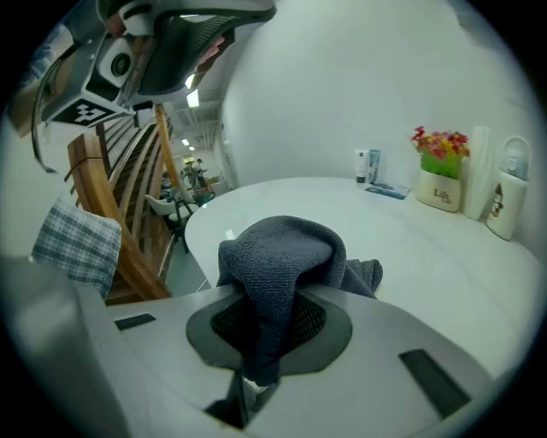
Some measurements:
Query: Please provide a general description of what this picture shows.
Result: A fisheye view shows a gripper with a dark gray cloth at a white table, on which flowers, a bottle and other small items stand near a white wall.
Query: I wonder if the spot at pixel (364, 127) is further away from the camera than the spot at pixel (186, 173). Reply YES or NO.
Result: NO
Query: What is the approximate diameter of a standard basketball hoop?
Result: A standard basketball hoop is approximately 46 centimeters (18 inches) in diameter.
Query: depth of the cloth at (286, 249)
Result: It's roughly 84 mm from the lens.
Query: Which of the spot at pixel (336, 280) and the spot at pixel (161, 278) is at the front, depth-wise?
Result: The spot at pixel (336, 280) sits closer.
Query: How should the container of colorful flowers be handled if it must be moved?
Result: Hold its base and keep it upright.
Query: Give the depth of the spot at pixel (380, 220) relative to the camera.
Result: Close to 204 mm.
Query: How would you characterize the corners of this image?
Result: Darkened by black vignetting.
